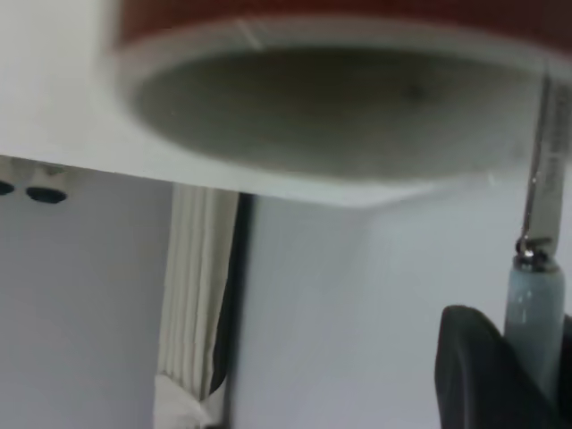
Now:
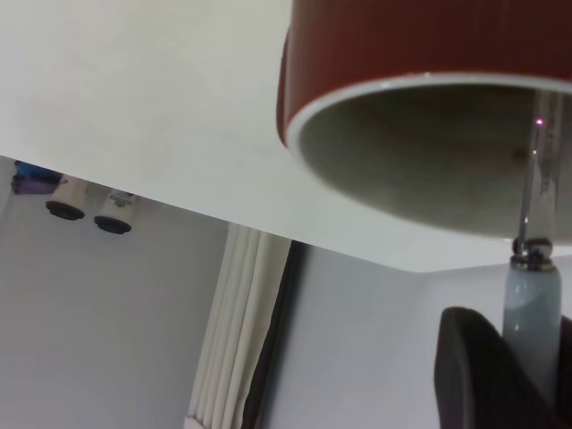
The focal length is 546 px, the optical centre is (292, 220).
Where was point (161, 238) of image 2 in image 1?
[102, 202]
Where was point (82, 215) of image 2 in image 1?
[12, 189]
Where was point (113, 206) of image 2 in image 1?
[44, 176]
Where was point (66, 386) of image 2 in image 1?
[28, 364]
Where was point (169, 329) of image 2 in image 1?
[125, 293]
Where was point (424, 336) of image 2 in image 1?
[376, 270]
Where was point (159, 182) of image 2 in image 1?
[82, 151]
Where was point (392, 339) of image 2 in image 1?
[346, 276]
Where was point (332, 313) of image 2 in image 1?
[286, 257]
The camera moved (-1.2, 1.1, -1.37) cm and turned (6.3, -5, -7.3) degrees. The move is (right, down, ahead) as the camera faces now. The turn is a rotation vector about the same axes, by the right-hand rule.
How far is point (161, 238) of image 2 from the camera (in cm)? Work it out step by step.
In image 1: (102, 202)
Lens distortion: small
Without the rotation = (102, 202) rotated by (-6.3, 5, 7.3) degrees = (154, 241)
Shift in x = 154 - 161 = -7 px, too small to triangulate
Estimated depth: about 141.7 cm
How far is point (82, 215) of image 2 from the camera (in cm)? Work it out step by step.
In image 1: (12, 189)
Lens distortion: small
Without the rotation = (12, 189) rotated by (-6.3, 5, 7.3) degrees = (73, 218)
Shift in x = 73 - 82 = -9 px, too small to triangulate
Estimated depth: about 135.4 cm
